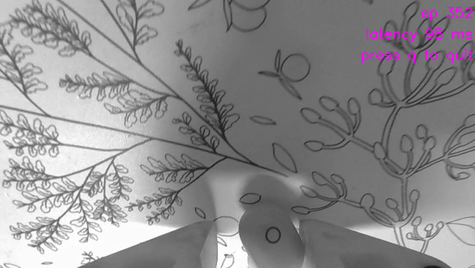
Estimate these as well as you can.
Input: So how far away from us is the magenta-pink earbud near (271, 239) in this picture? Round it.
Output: 0.09 meters
